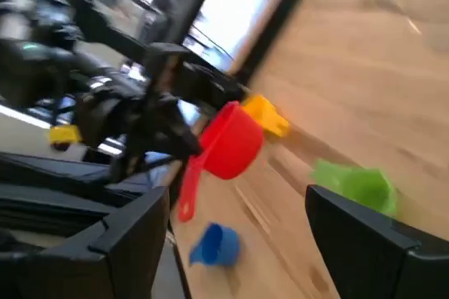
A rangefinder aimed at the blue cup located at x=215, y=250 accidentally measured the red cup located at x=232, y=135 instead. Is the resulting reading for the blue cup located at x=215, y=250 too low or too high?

Too low

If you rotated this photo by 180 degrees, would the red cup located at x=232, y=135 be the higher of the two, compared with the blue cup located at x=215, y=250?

No

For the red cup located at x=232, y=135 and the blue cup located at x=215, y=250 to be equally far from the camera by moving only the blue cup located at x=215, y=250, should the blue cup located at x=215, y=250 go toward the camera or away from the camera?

Toward the camera

